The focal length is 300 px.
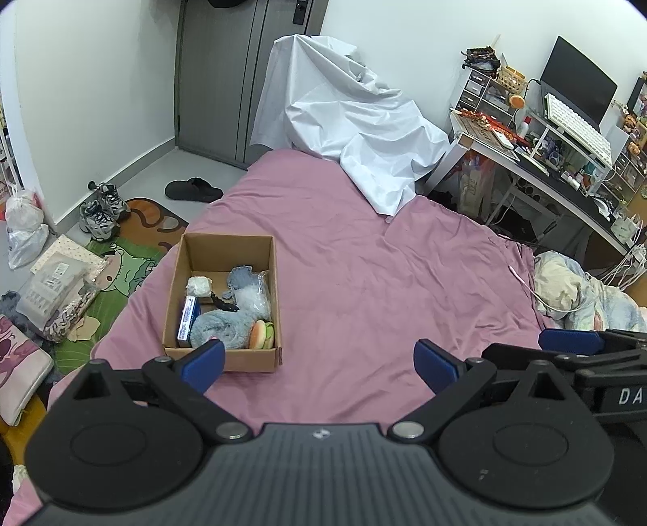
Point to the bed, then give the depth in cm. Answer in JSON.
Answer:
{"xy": [364, 283], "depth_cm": 57.8}

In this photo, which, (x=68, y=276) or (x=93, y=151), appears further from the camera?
(x=93, y=151)

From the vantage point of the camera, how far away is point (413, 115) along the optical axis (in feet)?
2.934

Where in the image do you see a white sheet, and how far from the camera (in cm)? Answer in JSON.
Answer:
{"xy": [356, 121], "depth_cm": 92.5}

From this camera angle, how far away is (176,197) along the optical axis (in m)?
1.295

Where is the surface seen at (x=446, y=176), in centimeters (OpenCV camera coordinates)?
(44.3, -32.8, 96.1)

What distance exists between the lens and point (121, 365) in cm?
37.5

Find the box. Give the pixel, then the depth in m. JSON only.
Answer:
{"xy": [227, 251], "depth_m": 0.492}

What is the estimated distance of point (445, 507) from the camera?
0.036 m

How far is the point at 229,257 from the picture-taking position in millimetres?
502

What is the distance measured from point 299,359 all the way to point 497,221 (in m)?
1.101

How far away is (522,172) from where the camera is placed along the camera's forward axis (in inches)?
27.81

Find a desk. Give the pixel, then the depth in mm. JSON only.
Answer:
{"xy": [566, 191], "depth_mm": 727}

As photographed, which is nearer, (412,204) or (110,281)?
(412,204)

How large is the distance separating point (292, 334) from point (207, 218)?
32.0cm

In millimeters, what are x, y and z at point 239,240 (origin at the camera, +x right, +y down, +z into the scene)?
(-131, -47, 477)

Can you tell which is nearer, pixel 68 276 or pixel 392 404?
pixel 392 404

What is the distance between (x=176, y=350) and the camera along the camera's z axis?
1.103ft

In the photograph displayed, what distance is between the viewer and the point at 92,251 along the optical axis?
98.9cm

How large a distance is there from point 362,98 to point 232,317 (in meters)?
0.908

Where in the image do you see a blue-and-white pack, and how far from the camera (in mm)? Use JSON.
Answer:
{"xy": [188, 322], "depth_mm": 400}

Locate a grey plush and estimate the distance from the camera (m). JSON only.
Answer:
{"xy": [216, 330], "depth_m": 0.395}

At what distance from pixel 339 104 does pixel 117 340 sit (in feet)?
3.075
